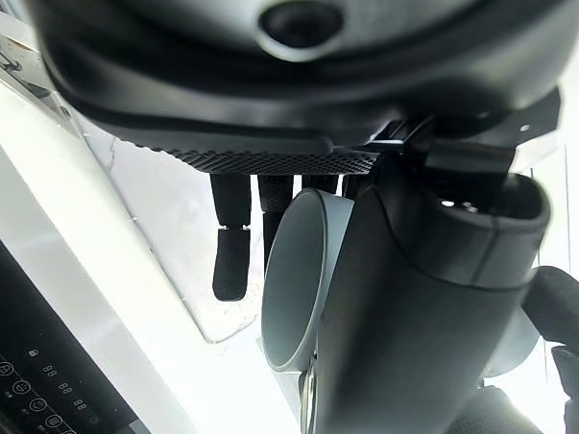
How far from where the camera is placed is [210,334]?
29.24 inches

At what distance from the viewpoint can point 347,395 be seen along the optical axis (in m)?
0.07

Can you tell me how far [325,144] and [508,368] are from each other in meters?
0.14

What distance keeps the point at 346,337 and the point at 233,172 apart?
0.07 m

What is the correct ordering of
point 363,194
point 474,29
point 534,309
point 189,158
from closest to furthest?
point 474,29
point 363,194
point 189,158
point 534,309

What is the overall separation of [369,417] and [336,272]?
37 millimetres

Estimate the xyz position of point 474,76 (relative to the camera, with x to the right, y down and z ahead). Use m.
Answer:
(0.029, -0.022, 0.045)

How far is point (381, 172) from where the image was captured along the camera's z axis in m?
0.06

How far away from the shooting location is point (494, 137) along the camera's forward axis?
0.05 meters

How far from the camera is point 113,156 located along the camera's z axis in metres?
0.63

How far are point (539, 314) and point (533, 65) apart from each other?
122 millimetres

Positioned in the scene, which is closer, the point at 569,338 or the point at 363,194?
the point at 363,194

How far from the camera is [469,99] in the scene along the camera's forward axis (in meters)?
0.05

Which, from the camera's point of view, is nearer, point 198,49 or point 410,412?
point 198,49

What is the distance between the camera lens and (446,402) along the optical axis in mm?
65

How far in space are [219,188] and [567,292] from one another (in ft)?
0.52

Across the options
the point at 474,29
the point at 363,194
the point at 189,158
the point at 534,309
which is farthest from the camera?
the point at 534,309

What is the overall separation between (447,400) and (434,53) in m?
0.07

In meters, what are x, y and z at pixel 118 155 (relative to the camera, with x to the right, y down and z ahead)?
(-0.361, -0.130, 0.634)

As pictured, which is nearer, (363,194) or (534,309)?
(363,194)

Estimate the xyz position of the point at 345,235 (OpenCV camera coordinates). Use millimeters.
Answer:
(13, 5, 69)

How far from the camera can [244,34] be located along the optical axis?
0.04 metres

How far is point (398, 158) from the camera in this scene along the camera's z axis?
60mm
